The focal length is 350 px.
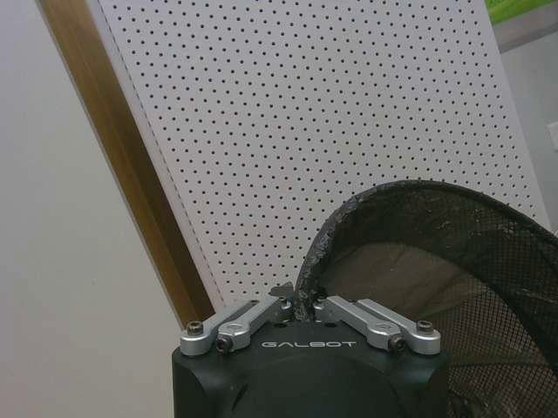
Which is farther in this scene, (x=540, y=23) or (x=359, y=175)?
(x=540, y=23)

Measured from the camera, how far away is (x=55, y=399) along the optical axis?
0.558 m

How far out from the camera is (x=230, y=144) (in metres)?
0.491

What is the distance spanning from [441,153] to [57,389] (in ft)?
2.334

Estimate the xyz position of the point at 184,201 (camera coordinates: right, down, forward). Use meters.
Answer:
(-0.137, -0.018, 0.495)

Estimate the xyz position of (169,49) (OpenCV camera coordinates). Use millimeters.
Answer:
(-152, -228, 474)

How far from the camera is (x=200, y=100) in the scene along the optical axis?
1.583 ft

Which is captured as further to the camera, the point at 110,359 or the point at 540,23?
the point at 540,23

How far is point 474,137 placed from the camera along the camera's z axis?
1.690 feet

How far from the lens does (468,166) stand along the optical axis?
0.520 metres

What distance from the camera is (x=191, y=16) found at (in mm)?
471

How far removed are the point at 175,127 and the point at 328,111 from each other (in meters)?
0.218

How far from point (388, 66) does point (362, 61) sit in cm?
3.9

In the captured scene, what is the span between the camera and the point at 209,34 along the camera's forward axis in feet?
1.557

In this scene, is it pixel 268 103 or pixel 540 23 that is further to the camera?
pixel 540 23

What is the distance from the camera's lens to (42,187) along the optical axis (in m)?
0.524

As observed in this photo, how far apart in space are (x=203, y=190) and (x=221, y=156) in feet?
0.182

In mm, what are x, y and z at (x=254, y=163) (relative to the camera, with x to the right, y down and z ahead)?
(-37, -73, 496)

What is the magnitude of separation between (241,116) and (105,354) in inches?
17.14

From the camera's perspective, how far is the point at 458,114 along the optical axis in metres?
0.510

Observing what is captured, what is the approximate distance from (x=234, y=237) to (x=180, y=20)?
0.311 metres
